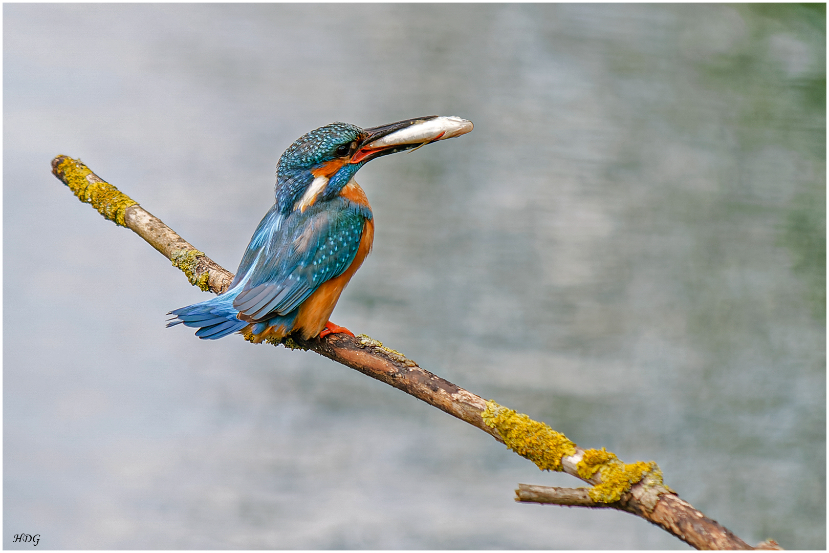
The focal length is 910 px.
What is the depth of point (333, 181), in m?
0.402
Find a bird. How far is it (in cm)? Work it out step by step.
Location: (311, 235)
Edge pixels: (214, 339), (430, 115)
Apparent size = √((430 − 214)² + (339 − 115)²) = 311 px
Physical size ≈ 13.7 cm
Distance = focal length × physical size ÷ apparent size = 910 × 13.7 ÷ 311 = 40.1 cm
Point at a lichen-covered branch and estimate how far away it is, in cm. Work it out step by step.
Location: (141, 224)
Edge pixels: (53, 159), (227, 287)
Apparent size = √((227 − 53)² + (287 − 159)²) = 216 px
Physical size ≈ 10.9 cm
Distance = focal length × physical size ÷ apparent size = 910 × 10.9 ÷ 216 = 45.9 cm
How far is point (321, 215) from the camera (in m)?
0.401
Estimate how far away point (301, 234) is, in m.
0.398
